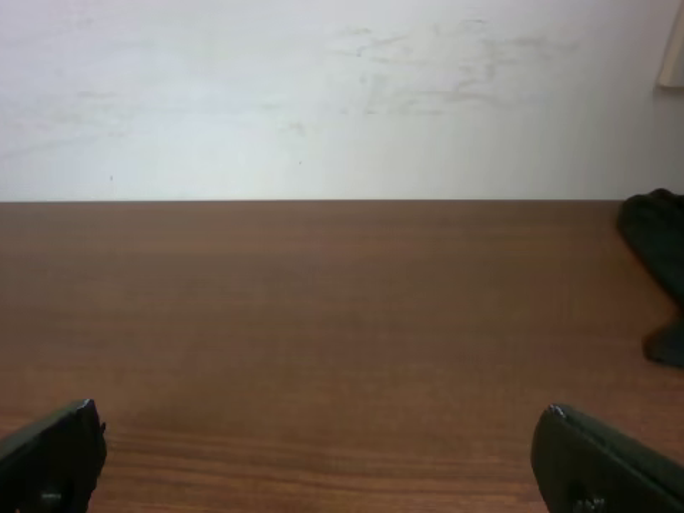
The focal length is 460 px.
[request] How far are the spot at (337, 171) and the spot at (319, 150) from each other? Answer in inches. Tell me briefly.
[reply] roughly 1.4 inches
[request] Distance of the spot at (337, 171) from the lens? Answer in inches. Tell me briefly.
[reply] Close to 24.1 inches.
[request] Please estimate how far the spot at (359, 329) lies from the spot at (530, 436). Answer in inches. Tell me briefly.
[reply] 5.8 inches
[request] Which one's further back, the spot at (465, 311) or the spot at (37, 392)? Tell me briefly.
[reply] The spot at (465, 311) is deeper.
